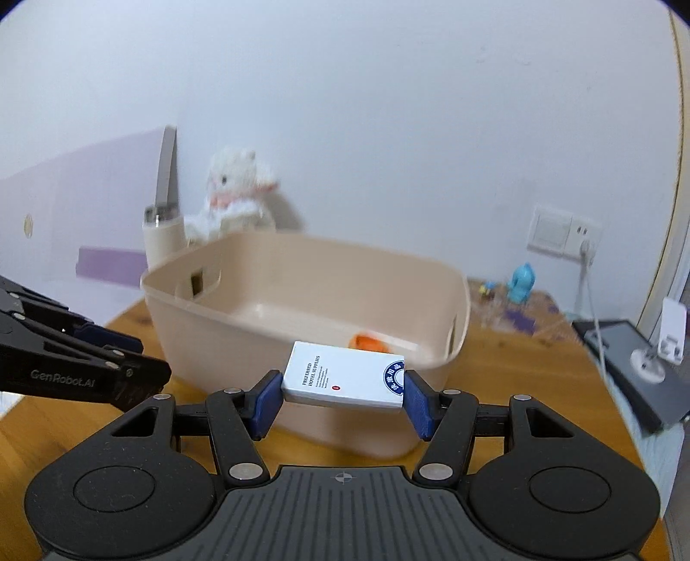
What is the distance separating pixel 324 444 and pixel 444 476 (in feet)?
0.726

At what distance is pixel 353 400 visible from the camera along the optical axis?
129 millimetres

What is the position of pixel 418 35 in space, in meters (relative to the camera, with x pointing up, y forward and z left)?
(0.490, 0.426, -0.139)

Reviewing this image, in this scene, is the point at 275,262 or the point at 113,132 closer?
the point at 275,262

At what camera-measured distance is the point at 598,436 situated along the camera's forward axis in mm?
256

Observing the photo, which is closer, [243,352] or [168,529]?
[168,529]

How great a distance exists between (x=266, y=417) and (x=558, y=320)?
1.846 ft

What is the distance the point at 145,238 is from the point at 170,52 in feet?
1.726

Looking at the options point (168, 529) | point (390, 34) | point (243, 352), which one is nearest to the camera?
point (168, 529)

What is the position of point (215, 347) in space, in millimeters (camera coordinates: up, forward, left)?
(-35, 239, 100)

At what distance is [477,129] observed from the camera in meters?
0.491

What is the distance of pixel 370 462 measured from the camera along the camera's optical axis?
0.813 ft

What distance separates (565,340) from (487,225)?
26.4cm

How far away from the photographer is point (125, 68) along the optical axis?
528 mm

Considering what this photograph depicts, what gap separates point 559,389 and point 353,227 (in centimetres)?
47.2

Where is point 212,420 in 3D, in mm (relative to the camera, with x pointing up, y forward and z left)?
(-31, 77, 34)

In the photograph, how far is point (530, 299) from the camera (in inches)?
21.75

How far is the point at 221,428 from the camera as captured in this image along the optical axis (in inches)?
2.91

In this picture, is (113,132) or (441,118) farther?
(113,132)

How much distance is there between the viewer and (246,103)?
0.549 m

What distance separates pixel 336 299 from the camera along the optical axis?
0.412 m

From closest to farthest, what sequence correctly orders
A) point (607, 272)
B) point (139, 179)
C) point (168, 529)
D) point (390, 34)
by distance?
point (168, 529) → point (390, 34) → point (607, 272) → point (139, 179)

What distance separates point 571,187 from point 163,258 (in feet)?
2.386
